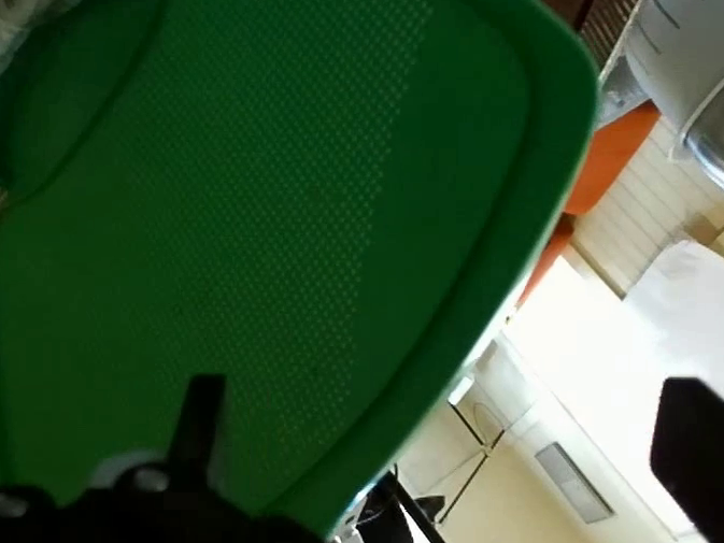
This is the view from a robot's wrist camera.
The surface at column 613, row 156: less than 540 cm from camera?
1. No
2. Yes
2
From this vantage point, how far off is the surface at column 652, row 376?
1. 475 cm
2. 190 cm
3. 300 cm
3
Which lies at a shorter distance from the camera: the surface at column 680, row 340 or the surface at column 371, row 44?
1. the surface at column 371, row 44
2. the surface at column 680, row 340
1
In this picture, how far from the camera is the surface at column 385, row 2?
1. 40 cm
2. 23 cm
2
Which is more close to camera, the surface at column 642, row 295 or the surface at column 145, row 430?
1. the surface at column 145, row 430
2. the surface at column 642, row 295
1
Compute the norm of the vector from the surface at column 642, row 295 to the surface at column 371, row 44.
1. 268 cm
2. 146 cm
1
I'd like to know the distance between the surface at column 145, row 430 and the surface at column 613, row 156.
1. 222 cm
2. 51 cm
3. 463 cm
4. 107 cm
1
